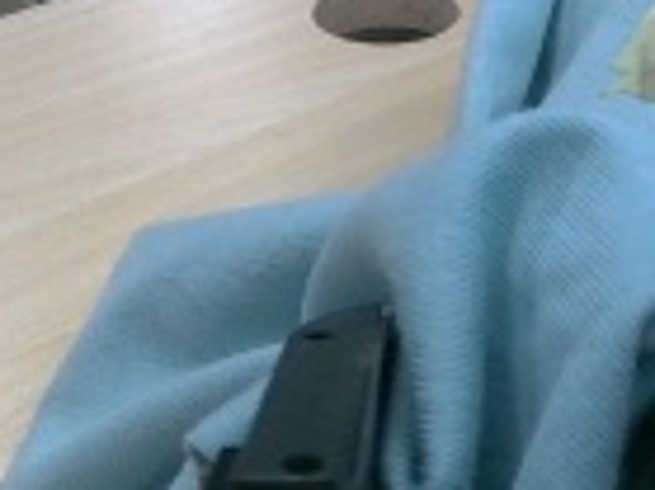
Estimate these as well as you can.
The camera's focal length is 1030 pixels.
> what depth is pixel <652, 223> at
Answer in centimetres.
About 8.5 cm
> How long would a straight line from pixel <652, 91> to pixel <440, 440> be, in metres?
About 0.063 m
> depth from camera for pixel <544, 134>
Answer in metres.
About 0.092 m
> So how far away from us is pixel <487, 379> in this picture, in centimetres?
About 8.9 cm
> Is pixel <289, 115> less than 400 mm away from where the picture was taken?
Yes
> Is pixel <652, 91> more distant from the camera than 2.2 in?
Yes
